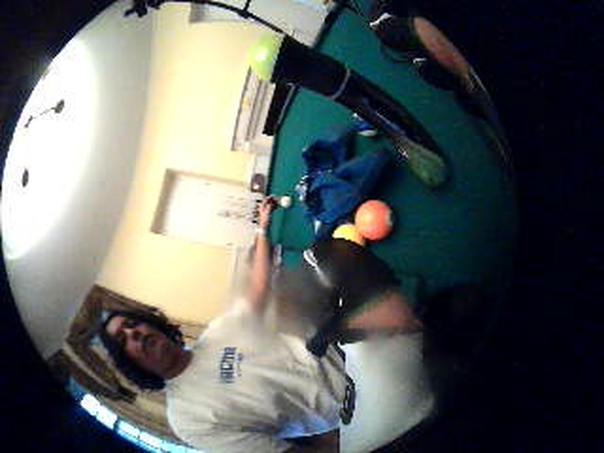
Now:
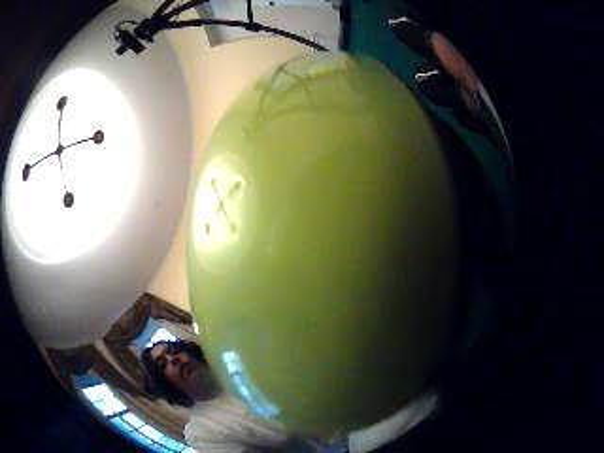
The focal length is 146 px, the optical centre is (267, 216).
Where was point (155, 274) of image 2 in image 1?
[102, 263]
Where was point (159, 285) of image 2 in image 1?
[107, 275]
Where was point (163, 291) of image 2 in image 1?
[112, 281]
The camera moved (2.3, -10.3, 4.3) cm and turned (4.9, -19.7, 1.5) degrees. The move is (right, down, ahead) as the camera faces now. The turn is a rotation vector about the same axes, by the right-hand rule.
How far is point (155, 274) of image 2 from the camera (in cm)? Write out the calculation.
Match in image 1: (102, 263)
Lens distortion: too large to triangulate
Depth by eye ≈ 259.7 cm
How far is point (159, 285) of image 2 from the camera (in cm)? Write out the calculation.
Match in image 1: (107, 275)
Lens distortion: too large to triangulate
Depth by eye ≈ 242.2 cm
